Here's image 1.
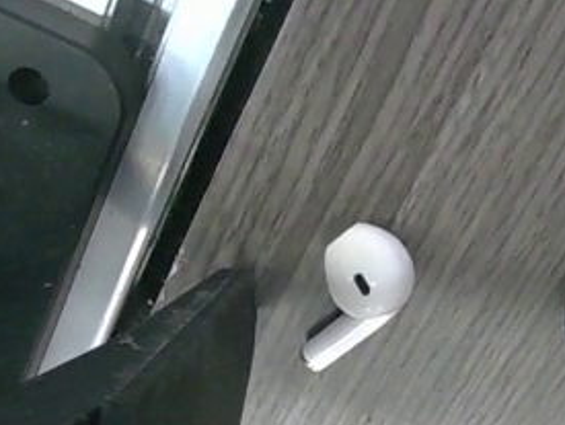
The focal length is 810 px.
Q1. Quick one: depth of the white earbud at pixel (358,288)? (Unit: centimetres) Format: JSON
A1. {"result_cm": 14.7}

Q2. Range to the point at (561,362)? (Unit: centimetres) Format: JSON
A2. {"result_cm": 15.2}

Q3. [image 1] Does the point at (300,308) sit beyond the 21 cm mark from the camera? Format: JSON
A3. {"result": false}

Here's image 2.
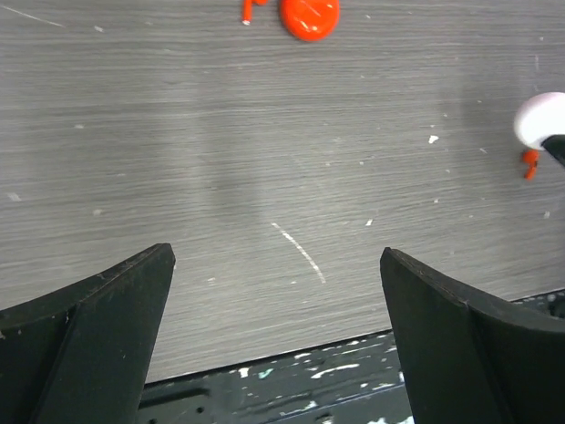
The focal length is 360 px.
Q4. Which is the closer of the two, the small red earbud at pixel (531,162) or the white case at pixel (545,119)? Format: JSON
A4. {"result": "white case"}

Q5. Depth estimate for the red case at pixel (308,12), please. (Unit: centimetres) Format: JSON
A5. {"result_cm": 28.4}

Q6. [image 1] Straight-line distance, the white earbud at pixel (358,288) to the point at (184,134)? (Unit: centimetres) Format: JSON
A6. {"result_cm": 4.1}

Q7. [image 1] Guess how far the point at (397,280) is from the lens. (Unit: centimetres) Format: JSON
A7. {"result_cm": 14.5}

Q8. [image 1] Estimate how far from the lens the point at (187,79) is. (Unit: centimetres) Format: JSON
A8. {"result_cm": 13.8}

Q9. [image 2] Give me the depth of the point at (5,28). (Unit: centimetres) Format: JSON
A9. {"result_cm": 24.3}

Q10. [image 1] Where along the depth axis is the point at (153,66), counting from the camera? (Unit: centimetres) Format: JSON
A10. {"result_cm": 13.8}

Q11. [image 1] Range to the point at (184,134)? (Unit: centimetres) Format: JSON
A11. {"result_cm": 14.3}

